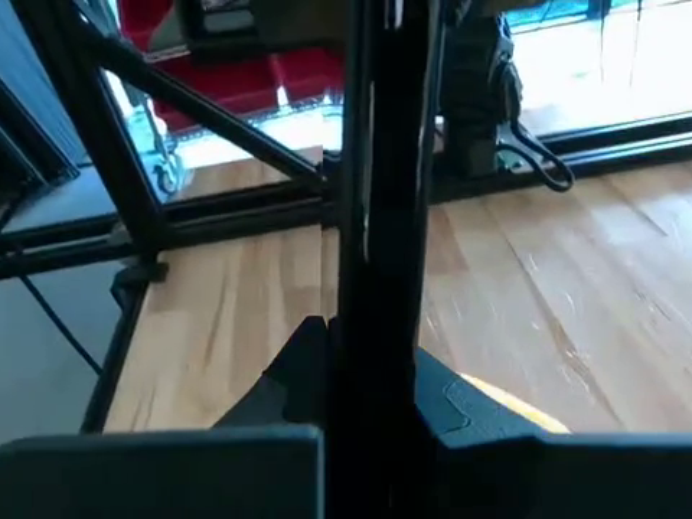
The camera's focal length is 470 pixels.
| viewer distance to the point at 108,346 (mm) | 410 |
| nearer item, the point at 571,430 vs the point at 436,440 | point at 436,440 |
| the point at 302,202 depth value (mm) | 534 |
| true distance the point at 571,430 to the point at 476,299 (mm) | 129 |
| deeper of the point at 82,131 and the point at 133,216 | point at 133,216 |
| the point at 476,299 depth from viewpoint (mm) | 407 |
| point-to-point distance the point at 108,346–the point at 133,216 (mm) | 142 |
